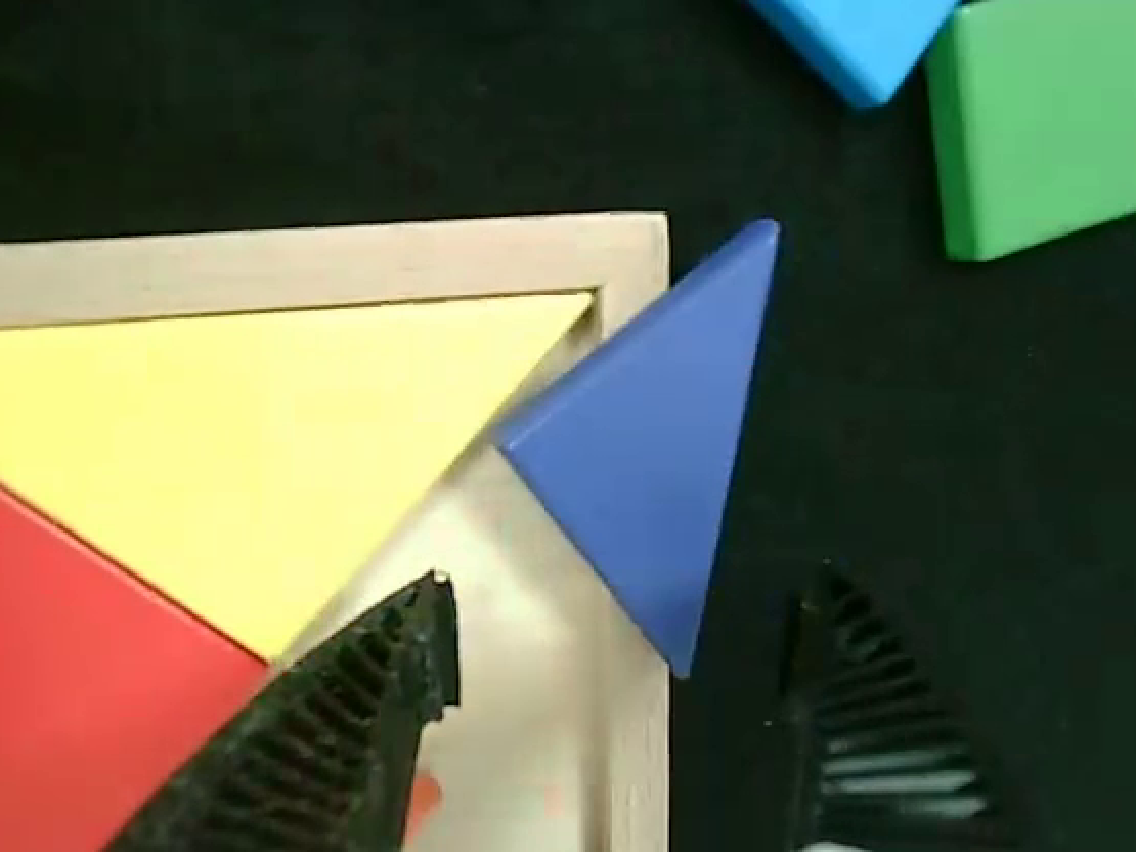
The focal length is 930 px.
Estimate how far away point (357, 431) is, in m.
0.141
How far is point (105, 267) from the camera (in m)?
0.127
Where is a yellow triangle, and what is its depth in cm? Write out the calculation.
Location: (240, 431)
Opposite edges: (238, 315), (261, 657)
Size in pixels = sqrt((261 - 238)^2 + (657 - 315)^2) = 343 px
Physical size ≈ 5.3 cm
Distance from the camera = focal length * physical size / size in pixels = 930 * 5.3 / 343 = 14.4 cm
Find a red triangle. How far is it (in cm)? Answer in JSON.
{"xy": [33, 699], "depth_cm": 13.9}
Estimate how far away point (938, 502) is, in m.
0.175
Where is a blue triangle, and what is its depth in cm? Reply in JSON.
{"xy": [651, 461], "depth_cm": 14.7}
